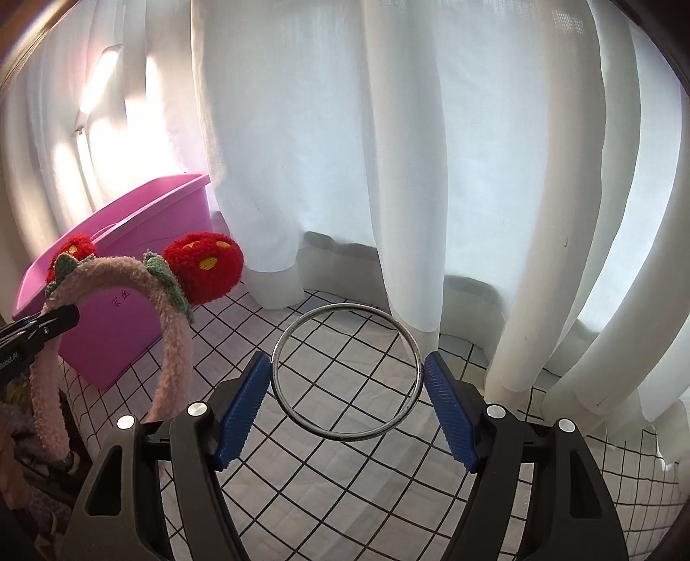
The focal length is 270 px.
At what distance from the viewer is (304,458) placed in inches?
8.57

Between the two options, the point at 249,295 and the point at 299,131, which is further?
the point at 249,295

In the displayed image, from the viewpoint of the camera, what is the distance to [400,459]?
21.2cm

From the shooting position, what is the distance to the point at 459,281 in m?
0.280

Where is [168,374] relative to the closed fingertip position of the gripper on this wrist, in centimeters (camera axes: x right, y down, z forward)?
(-10.9, 1.2, 0.0)

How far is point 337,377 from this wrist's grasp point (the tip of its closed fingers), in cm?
16.8

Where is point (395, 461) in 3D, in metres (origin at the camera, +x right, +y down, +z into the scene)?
(0.046, 0.157, 0.211)

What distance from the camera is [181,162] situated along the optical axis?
0.355 m

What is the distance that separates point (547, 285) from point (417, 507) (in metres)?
0.209

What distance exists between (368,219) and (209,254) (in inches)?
7.55

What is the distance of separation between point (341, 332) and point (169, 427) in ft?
0.909

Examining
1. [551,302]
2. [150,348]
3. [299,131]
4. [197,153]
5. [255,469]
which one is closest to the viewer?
[551,302]

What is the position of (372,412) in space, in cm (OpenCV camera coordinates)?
(2.6, 12.1, 25.3)

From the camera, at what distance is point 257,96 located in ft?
0.686

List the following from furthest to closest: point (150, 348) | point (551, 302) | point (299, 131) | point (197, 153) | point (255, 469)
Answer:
point (197, 153), point (150, 348), point (299, 131), point (255, 469), point (551, 302)

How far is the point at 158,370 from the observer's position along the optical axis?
28.9cm

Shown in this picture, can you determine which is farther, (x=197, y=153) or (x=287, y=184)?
(x=197, y=153)

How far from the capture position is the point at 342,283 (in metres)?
0.378

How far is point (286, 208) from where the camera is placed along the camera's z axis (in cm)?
30.7

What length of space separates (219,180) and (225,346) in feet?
0.690

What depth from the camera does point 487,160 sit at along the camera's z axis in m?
0.193

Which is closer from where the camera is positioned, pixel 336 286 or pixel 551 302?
pixel 551 302

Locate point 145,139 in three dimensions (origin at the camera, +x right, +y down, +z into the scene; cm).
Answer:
(-44.7, -34.3, 38.3)

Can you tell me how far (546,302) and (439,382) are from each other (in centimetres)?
9.9

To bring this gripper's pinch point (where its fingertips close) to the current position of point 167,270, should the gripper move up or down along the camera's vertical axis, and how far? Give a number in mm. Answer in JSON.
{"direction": "up", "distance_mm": 52}

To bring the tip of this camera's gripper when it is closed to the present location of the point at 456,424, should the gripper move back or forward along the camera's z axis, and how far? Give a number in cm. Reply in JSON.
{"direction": "back", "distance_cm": 5.3}

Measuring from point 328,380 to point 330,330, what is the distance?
0.074 metres
